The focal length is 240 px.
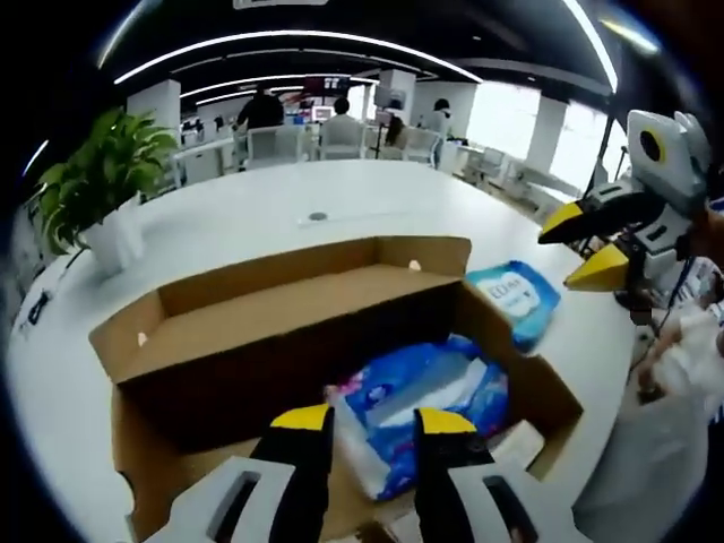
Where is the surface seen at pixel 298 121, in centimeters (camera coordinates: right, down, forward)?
(-157.1, -357.9, 374.6)

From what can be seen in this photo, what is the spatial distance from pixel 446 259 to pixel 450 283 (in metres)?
0.039

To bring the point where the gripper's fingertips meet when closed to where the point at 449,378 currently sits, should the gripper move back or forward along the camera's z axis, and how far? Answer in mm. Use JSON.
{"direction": "forward", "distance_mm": 46}

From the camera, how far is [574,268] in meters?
0.467

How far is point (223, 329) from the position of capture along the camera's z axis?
152 mm

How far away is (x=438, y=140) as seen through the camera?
251.3 centimetres

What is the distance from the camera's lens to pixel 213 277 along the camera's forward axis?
0.228m

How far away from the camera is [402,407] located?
0.483 ft

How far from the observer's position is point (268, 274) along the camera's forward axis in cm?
26.2

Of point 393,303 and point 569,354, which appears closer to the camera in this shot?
point 393,303

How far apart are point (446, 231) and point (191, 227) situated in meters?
0.564

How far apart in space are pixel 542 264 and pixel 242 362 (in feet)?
1.871

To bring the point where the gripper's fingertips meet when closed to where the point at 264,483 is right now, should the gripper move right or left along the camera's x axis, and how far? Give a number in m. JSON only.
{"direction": "left", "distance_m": 0.027}

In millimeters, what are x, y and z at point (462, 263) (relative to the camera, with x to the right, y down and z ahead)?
(79, -30, 205)

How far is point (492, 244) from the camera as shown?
1.522 ft

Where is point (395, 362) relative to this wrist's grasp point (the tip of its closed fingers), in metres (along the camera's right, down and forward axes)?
(0.018, 0.000, 0.054)

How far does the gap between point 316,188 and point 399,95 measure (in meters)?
3.408

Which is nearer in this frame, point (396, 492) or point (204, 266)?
point (396, 492)

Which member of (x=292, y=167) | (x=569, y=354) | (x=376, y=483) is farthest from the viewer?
(x=292, y=167)

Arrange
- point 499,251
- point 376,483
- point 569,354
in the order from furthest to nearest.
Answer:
point 499,251, point 569,354, point 376,483

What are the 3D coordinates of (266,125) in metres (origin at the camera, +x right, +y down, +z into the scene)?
(-1.099, -1.738, 1.776)

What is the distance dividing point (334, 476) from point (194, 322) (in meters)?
0.181

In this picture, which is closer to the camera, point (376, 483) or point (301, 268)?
point (376, 483)

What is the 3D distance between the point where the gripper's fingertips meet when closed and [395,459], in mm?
58

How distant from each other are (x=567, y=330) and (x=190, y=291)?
0.535m

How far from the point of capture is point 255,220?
0.433 metres

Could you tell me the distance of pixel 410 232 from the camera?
44.6 cm
